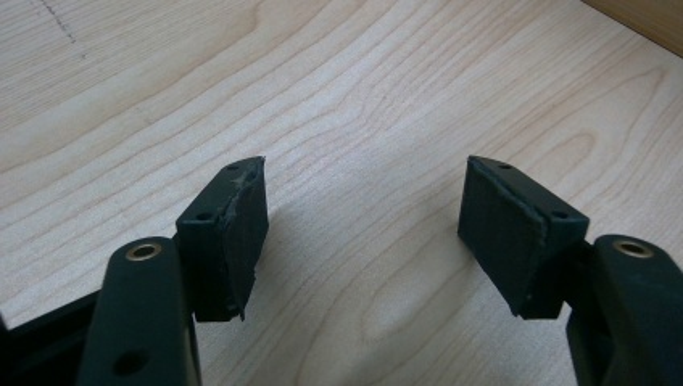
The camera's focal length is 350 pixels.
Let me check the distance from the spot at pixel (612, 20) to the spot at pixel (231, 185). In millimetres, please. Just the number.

172

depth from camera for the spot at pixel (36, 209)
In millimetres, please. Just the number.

107

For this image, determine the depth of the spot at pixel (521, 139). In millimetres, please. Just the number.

120

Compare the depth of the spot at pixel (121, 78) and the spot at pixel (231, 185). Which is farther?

spot at pixel (121, 78)

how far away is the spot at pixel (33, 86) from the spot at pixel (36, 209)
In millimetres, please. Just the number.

54

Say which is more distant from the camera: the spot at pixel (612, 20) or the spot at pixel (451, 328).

spot at pixel (612, 20)

